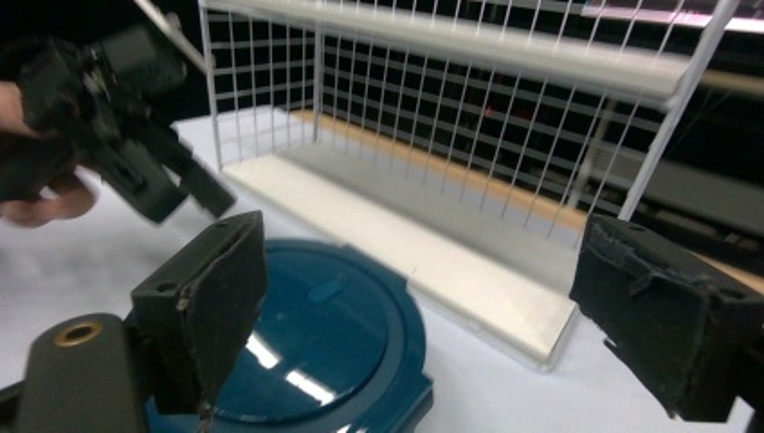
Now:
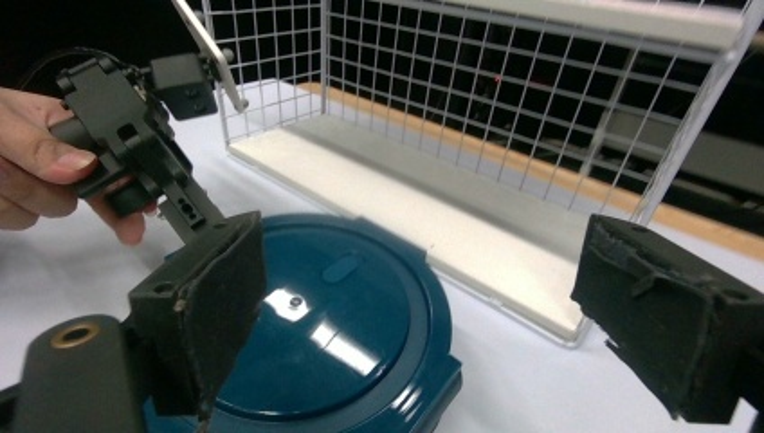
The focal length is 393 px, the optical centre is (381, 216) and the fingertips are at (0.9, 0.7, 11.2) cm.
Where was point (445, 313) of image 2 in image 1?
[421, 333]
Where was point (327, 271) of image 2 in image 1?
[311, 292]
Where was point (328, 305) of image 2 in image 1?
[311, 324]
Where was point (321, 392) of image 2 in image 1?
[299, 401]
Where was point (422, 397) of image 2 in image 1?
[394, 411]
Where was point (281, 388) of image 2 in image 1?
[263, 396]
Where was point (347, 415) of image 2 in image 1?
[321, 424]
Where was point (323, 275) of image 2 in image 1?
[307, 296]
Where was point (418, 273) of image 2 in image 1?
[397, 296]
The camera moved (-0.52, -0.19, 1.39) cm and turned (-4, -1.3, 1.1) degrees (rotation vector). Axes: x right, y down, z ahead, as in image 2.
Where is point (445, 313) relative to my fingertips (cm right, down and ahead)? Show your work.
Match in image 1: (421, 333)
Lens distortion: small
With the camera's turn undone = (421, 333) rotated by (4, 1.3, -1.1) degrees = (431, 303)
Disparity in x = 431 − 445 = -14 px
Pixels from centre = 431 − 381 = 50 px
Depth = (focal length × move right − pixels from centre × move ahead) / disparity = (393 × (-0.52) − 50 × 1.39) / (-14) = (-204.36 − 69.5) / (-14) = -273.86 / (-14) = 19.6 cm
Right of the camera = (x − centre x) × depth / focal length = (445 − 381) × 19.6 / 393 = 3.2 cm
Down from the camera = (y − centre y) × depth / focal length = (313 − 216) × 19.6 / 393 = 4.8 cm
Offset = (right, down, depth) − fingertips = (3.2, 4.8, 19.6) − (0.9, 0.7, 11.2) = (2.3, 4.1, 8.4) cm
Between the fingers? no
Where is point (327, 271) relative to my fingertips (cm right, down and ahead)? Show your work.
Match in image 1: (311, 292)
Lens distortion: small
With the camera's turn undone = (311, 292) rotated by (4, 1.3, -1.1) degrees = (322, 265)
Disparity in y = 265 − 271 = -6 px, too small to triangulate
Depth by eye ≈ 20.6 cm
Right of the camera = (x − centre x) × depth / focal length = (327 − 381) × 20.6 / 393 = -2.8 cm
Down from the camera = (y − centre y) × depth / focal length = (271 − 216) × 20.6 / 393 = 2.9 cm
Offset = (right, down, depth) − fingertips = (-2.8, 2.9, 20.6) − (0.9, 0.7, 11.2) = (-3.7, 2.2, 9.4) cm
Between the fingers? no
